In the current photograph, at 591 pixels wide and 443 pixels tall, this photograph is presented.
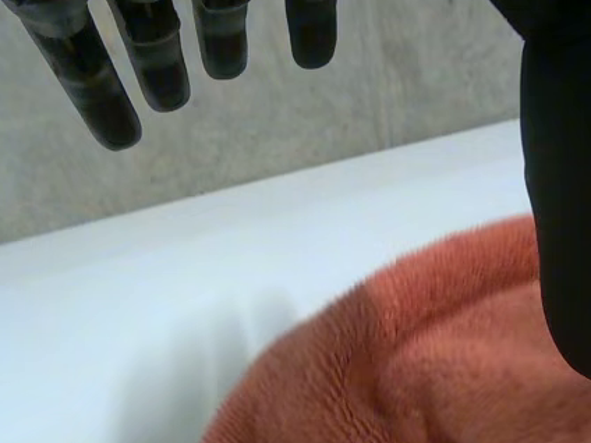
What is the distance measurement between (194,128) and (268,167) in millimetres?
94

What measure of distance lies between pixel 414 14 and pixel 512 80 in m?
0.152

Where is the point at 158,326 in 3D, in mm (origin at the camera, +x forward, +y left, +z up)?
(333, 83, -64)

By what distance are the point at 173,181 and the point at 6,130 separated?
175mm

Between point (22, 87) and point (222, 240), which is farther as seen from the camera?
point (22, 87)

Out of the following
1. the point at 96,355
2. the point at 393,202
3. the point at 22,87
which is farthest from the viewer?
the point at 22,87

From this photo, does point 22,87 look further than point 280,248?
Yes

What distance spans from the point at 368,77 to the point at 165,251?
325mm

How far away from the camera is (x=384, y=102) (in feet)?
2.155

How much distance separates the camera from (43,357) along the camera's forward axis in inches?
12.95

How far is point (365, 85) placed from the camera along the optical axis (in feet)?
2.126

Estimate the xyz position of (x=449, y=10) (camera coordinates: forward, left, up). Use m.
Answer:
(0.641, -0.178, 0.243)

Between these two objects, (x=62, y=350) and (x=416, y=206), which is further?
(x=416, y=206)

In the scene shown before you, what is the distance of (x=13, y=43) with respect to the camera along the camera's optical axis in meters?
0.574

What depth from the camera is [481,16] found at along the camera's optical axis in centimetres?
64.9

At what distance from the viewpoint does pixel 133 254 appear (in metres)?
0.483

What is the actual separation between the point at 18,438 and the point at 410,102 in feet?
1.790

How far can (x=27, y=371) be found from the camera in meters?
0.316

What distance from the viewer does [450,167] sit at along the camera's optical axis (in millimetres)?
537

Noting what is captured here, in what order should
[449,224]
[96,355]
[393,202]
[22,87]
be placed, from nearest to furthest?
[96,355], [449,224], [393,202], [22,87]

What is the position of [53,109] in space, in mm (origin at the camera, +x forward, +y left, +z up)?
(597, 251, 116)

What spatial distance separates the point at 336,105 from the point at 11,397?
1.535ft

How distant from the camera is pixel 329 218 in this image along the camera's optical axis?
1.515 ft
